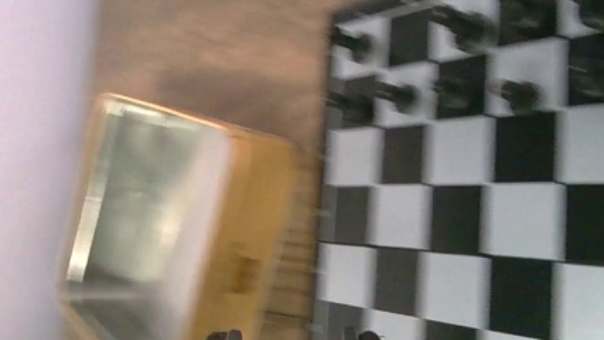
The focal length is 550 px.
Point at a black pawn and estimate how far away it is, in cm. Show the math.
Position in the image: (401, 95)
Endpoints: (376, 96), (416, 99)
Apparent size = sqrt((416 - 376)^2 + (99 - 96)^2) = 40 px
True size ≈ 2.1 cm
Depth = focal length * true size / apparent size = 550 * 2.1 / 40 = 28.9 cm
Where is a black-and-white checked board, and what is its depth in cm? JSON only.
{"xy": [542, 259], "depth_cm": 23.0}
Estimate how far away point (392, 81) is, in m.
0.298
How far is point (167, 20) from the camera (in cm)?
51.4
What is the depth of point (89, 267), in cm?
47.5
